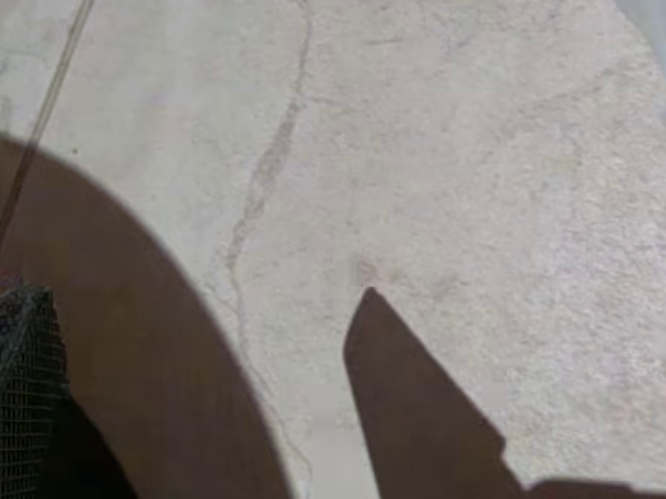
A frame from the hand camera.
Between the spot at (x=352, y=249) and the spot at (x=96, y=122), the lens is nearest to the spot at (x=352, y=249).
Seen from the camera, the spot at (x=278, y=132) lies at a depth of 0.195 meters.
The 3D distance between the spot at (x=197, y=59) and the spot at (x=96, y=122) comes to 0.030 meters.
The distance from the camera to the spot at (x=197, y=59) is 0.208 meters.
